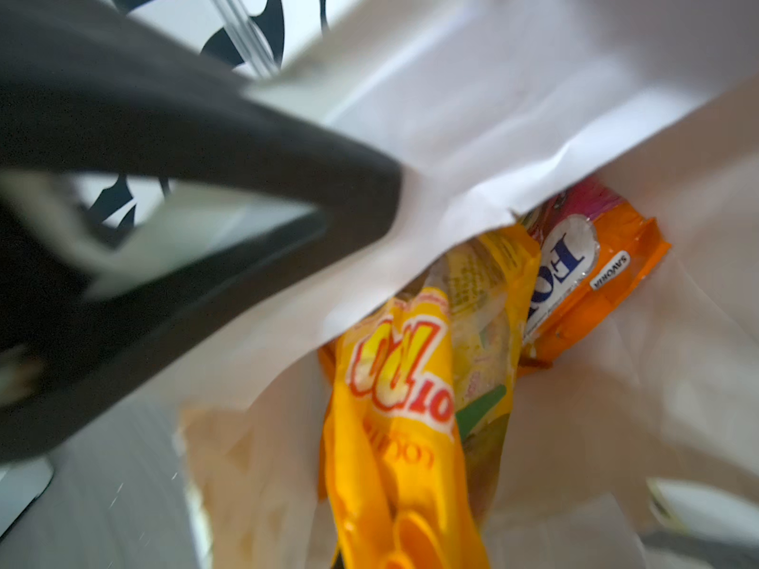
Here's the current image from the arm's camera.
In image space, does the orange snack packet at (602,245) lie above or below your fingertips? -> Above.
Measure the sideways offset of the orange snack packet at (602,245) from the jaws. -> Right: 95 mm.
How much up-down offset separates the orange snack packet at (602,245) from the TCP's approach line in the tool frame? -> Up: 34 mm.
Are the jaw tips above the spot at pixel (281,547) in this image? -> Yes.
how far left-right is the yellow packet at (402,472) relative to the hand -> Left: 1 mm.
